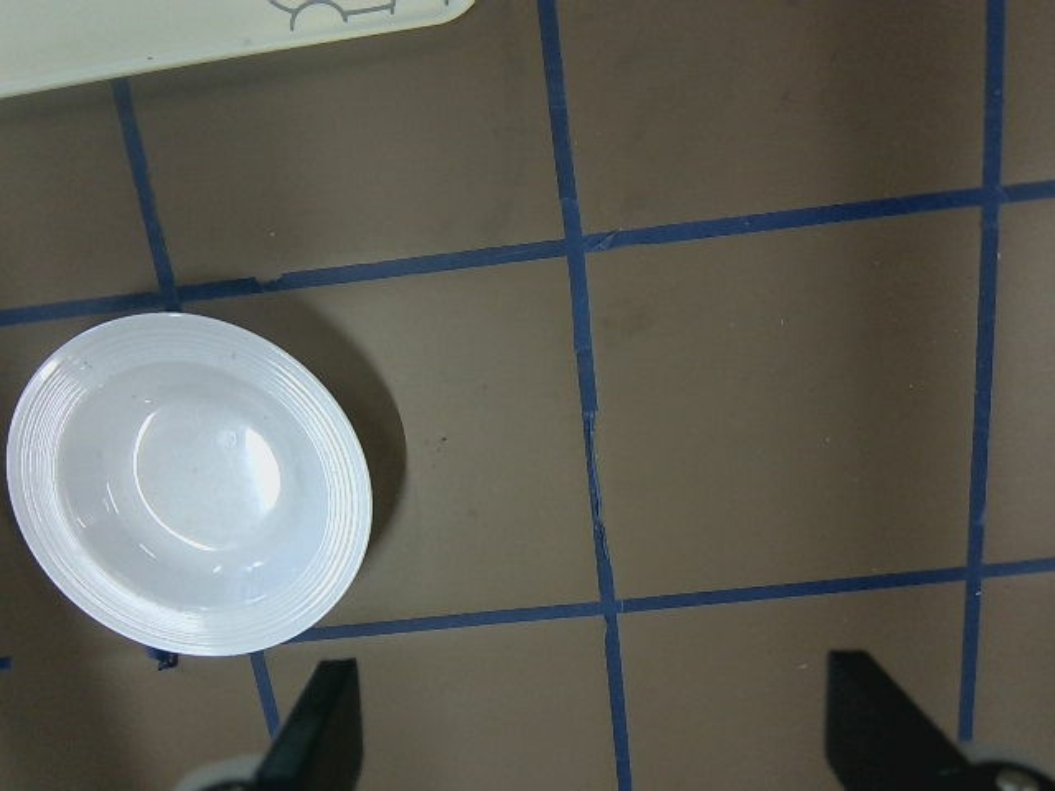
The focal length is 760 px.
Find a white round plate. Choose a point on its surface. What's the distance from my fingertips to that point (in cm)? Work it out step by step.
Where the fingertips would meet: at (589, 676), depth ≈ 16.0 cm
White round plate: at (188, 478), depth ≈ 48.6 cm
Ahead = object depth - fingertip depth = 48.6 - 16.0 = 32.6 cm
Right of the fingertips ≈ -23.4 cm
Down from the fingertips ≈ -0.3 cm
Total distance = √(ahead² + right² + down²) = √(32.6² + (-23.4)² + (-0.3)²) = 40.1 cm
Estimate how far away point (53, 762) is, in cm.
55.6
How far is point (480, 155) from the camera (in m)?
0.434
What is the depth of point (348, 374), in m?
0.471
